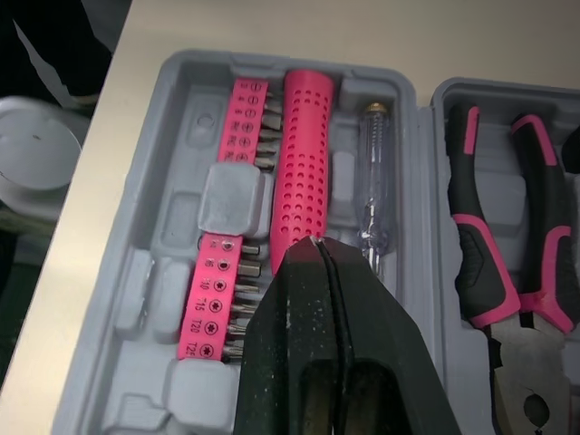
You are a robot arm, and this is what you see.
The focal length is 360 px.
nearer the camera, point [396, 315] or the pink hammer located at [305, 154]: point [396, 315]
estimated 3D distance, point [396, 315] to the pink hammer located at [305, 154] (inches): 4
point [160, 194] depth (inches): 6
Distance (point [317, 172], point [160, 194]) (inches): 3
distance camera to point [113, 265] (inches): 5
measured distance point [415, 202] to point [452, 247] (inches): 1
